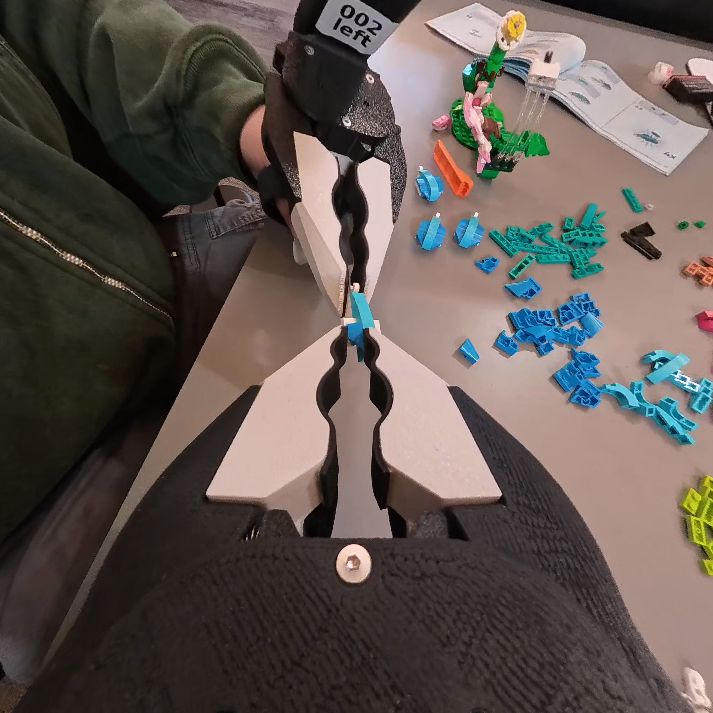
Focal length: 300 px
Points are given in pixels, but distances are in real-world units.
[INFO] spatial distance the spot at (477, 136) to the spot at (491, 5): 43.5 cm
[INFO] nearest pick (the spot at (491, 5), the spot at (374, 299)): The spot at (374, 299)
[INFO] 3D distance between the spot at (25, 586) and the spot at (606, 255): 56.0 cm
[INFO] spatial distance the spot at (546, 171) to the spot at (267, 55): 198.2 cm
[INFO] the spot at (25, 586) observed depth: 21.9 cm
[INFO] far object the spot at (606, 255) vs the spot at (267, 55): The spot at (267, 55)
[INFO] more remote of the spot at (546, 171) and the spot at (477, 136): The spot at (546, 171)
